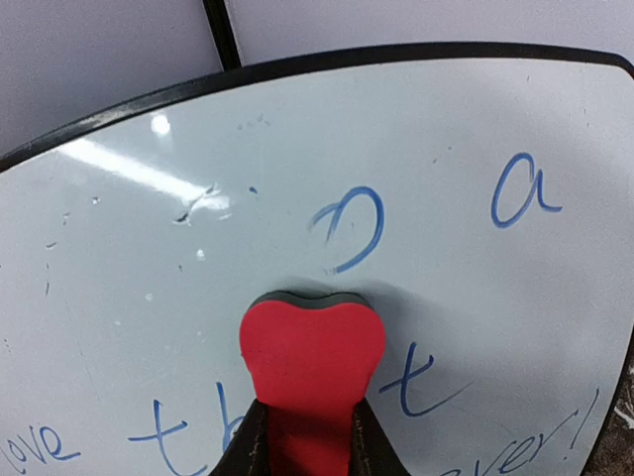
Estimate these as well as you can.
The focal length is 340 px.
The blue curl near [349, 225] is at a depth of 9.5 centimetres.
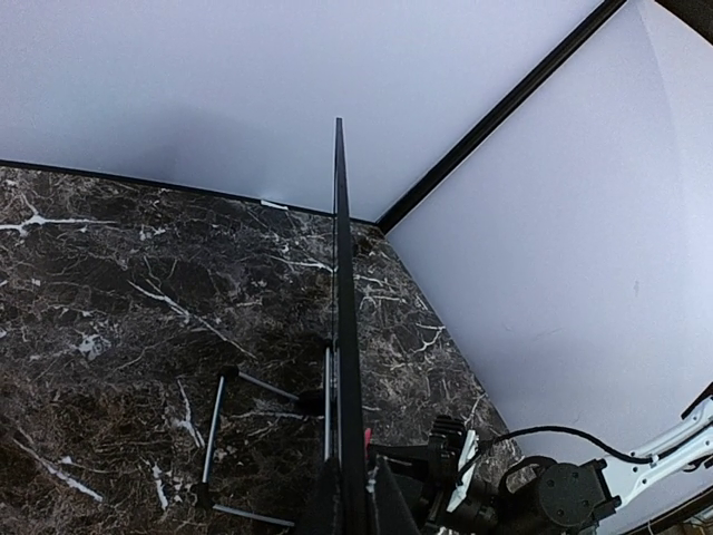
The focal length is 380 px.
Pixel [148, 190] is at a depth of 47.8 centimetres.
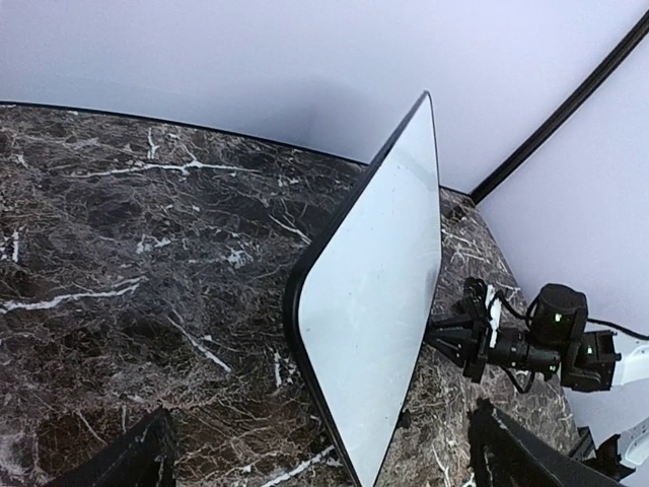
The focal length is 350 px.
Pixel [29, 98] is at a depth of 38.9 centimetres.
